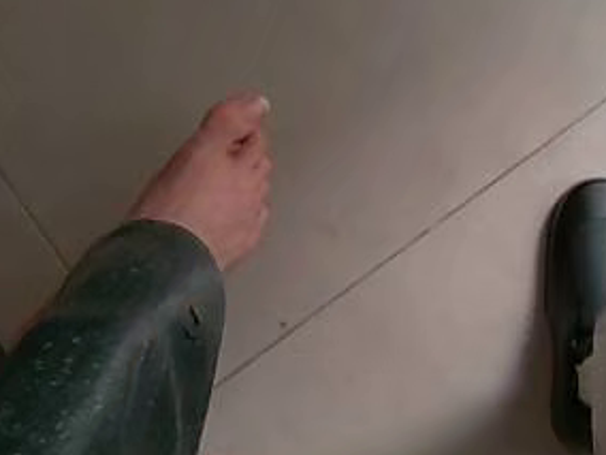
Question: Which sits in front relative to the camera, the surface at column 487, row 135 or the surface at column 214, row 295?
Answer: In this photo, of the surface at column 487, row 135 and the surface at column 214, row 295, the one closer to the camera is the surface at column 214, row 295.

Question: How much farther from the camera is the surface at column 498, row 124 than the surface at column 18, row 391? In centimetres, please. A rough figure will do.
Answer: With the surface at column 18, row 391 set to zero depth, the surface at column 498, row 124 sits at 57cm.

Question: What's the camera's distance to the surface at column 536, row 88? In centimetres, please. A rough figure will do.
Answer: The picture puts the surface at column 536, row 88 at a depth of 63cm.

Question: Which is at a greater distance from the camera, the surface at column 161, row 178 or the surface at column 261, row 30?
Answer: In terms of distance to the camera, between the surface at column 161, row 178 and the surface at column 261, row 30 the larger belongs to the surface at column 261, row 30.

Question: Between the surface at column 498, row 124 and the surface at column 536, row 88, how far is it? In centimetres, please. A rough figure will do.
Answer: As the crow flies, the surface at column 536, row 88 to the surface at column 498, row 124 is 4cm.

Question: Give the 3D distance separating the surface at column 161, row 178 and the surface at column 261, row 30. In centimetres, please. A rough figure will do.
Answer: Taking depth into account, the surface at column 161, row 178 and the surface at column 261, row 30 are 17cm apart.

